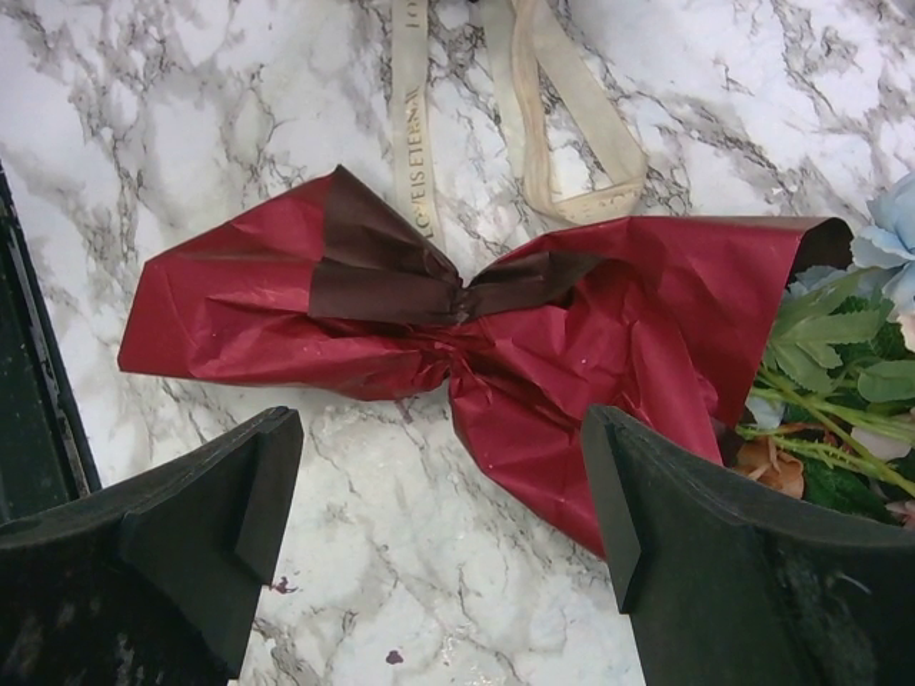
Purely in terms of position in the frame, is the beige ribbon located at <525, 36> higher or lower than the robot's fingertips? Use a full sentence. In the frame, the beige ribbon located at <525, 36> appears higher than the robot's fingertips.
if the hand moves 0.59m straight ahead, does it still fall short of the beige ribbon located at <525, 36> No.
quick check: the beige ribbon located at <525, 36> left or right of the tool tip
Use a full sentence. Relative to my fingers, the beige ribbon located at <525, 36> is on my right.
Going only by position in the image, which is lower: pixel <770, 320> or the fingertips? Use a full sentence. The fingertips are lower in the image.
